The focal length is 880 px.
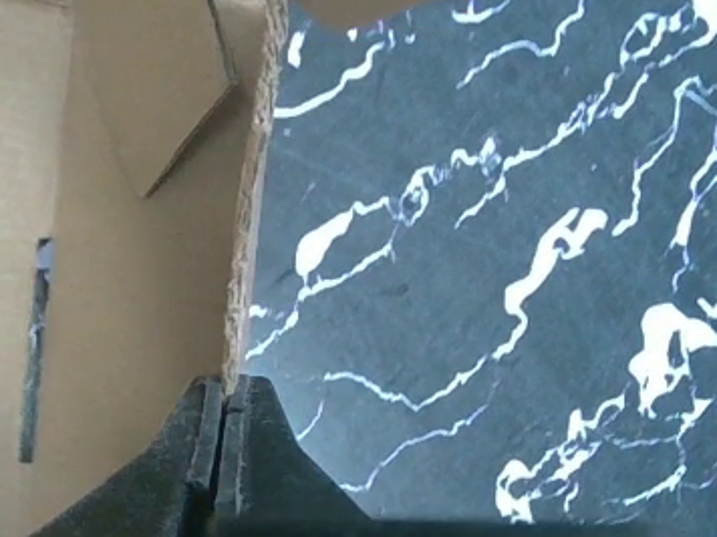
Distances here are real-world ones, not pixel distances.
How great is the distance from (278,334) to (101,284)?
71 millimetres

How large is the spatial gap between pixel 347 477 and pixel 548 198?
0.12m

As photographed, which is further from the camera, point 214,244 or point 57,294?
point 57,294

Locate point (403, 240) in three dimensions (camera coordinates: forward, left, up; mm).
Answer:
(287, -14, 9)

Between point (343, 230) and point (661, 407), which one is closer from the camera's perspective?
point (343, 230)

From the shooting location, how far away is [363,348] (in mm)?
276

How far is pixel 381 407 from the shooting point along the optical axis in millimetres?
275

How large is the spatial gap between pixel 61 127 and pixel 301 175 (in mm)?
80

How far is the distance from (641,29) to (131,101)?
213 mm

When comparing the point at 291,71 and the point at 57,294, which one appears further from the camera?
the point at 291,71

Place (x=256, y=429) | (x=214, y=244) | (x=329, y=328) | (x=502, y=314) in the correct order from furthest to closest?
(x=502, y=314) > (x=329, y=328) > (x=214, y=244) > (x=256, y=429)

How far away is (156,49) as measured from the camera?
18.9 centimetres

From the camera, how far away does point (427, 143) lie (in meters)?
0.30

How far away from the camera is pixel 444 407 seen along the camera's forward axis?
0.928ft

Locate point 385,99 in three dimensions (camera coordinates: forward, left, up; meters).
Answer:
(0.293, -0.008, 0.056)

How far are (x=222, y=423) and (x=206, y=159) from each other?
83 millimetres

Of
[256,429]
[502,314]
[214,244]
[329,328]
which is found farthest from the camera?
[502,314]

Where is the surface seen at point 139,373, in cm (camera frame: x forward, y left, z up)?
(19.6, 5.0, -2.4)

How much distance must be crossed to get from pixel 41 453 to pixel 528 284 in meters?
0.17

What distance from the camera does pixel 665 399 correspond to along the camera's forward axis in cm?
31.4

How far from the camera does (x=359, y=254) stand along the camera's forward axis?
11.05 inches

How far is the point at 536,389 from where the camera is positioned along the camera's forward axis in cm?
29.6

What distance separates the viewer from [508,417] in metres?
0.29
